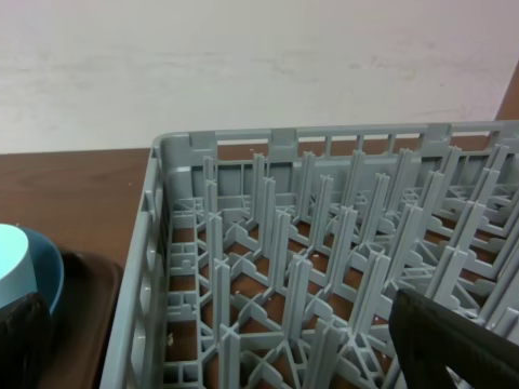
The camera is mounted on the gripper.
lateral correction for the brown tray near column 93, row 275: Left
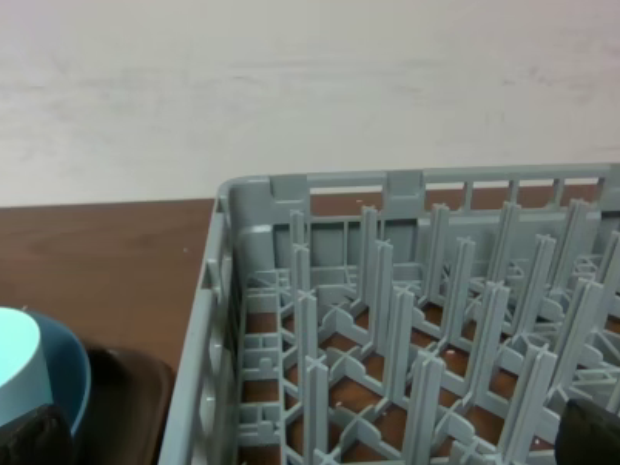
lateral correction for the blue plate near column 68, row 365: Left
